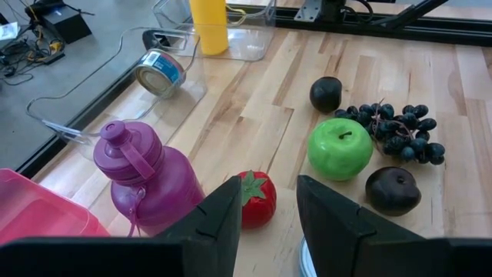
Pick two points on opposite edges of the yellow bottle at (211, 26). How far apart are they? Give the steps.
True size ~ 6.7 cm
Endpoints: (195, 28), (226, 26)
Size in the image = sqrt((226 - 195)**2 + (28 - 26)**2) = 31 px
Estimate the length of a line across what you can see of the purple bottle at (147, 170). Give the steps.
True size ~ 6.5 cm
Endpoints: (111, 189), (182, 154)
Size in the image = sqrt((182 - 111)**2 + (189 - 154)**2) = 79 px
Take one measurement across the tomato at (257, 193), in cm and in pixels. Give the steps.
True size ~ 6.2 cm
Endpoints: (256, 172), (260, 226)
Size in the image = sqrt((260 - 256)**2 + (226 - 172)**2) = 54 px
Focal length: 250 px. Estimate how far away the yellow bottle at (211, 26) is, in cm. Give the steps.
Distance = focal length * true size / size in the image = 250 * 6.7 / 31 = 54.0 cm
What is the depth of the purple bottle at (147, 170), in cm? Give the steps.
Distance = focal length * true size / size in the image = 250 * 6.5 / 79 = 20.6 cm
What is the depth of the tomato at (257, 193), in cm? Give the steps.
Distance = focal length * true size / size in the image = 250 * 6.2 / 54 = 28.7 cm
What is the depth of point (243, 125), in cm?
43.1
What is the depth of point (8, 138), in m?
1.824
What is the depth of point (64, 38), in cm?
265.5
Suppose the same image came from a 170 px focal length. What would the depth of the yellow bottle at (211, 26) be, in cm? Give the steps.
Distance = focal length * true size / size in the image = 170 * 6.7 / 31 = 36.7 cm
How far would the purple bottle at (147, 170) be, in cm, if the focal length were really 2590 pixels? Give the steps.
Distance = focal length * true size / size in the image = 2590 * 6.5 / 79 = 213.1 cm
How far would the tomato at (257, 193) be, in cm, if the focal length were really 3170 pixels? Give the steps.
Distance = focal length * true size / size in the image = 3170 * 6.2 / 54 = 364.0 cm
